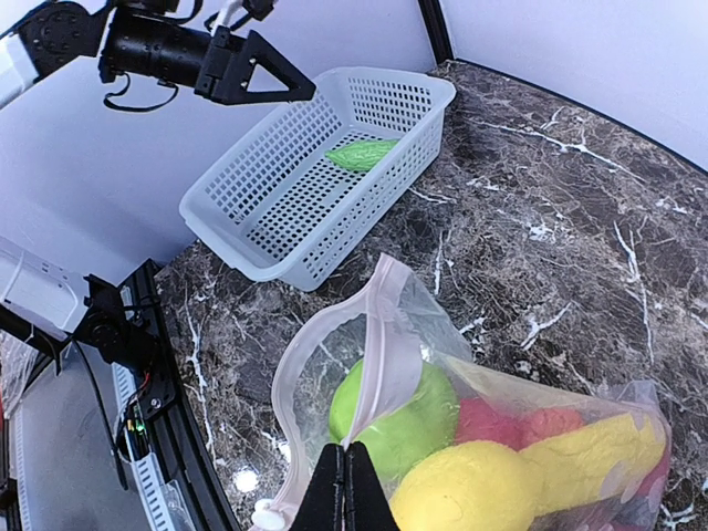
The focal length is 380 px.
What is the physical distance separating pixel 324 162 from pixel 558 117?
1.229ft

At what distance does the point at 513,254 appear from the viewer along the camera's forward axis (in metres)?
0.388

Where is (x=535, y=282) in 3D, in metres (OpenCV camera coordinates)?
(0.201, 0.017, 0.361)

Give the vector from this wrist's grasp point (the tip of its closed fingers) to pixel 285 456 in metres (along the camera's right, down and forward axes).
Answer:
(-0.060, 0.144, 0.262)

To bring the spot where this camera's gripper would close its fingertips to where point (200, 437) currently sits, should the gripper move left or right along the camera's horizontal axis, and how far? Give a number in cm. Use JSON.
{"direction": "left", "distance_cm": 17.2}

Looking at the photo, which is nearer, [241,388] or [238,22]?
[238,22]

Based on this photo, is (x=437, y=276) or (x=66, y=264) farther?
(x=66, y=264)

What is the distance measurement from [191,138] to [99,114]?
16.3cm

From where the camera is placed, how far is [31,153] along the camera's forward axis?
42.9 centimetres

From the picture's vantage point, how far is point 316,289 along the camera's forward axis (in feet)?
1.515

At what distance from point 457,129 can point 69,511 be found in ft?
2.790

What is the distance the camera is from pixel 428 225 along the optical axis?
1.493ft

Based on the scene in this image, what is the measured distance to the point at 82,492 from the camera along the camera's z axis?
1.332 ft

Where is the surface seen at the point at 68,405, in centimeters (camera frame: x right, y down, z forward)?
(-48.7, 24.5, 51.5)

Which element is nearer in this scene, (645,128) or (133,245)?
(645,128)

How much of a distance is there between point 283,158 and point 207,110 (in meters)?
0.154

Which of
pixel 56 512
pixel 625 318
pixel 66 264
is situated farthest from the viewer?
pixel 66 264

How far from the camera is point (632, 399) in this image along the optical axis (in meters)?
0.256

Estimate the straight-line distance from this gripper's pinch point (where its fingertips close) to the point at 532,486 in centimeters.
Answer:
12.2

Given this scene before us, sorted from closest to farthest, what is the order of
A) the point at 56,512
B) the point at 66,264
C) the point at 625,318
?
the point at 625,318
the point at 56,512
the point at 66,264

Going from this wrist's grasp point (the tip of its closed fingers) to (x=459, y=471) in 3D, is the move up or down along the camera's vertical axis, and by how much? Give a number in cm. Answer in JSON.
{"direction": "down", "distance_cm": 4.5}

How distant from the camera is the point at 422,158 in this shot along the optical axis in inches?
18.13

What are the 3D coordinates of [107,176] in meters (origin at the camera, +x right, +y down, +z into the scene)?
(-0.385, -0.147, 0.525)

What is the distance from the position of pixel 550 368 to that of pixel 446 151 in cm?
33.6

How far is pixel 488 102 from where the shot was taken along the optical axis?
54.5 centimetres

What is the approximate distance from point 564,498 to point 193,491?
38.3 cm

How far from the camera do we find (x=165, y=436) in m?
0.419
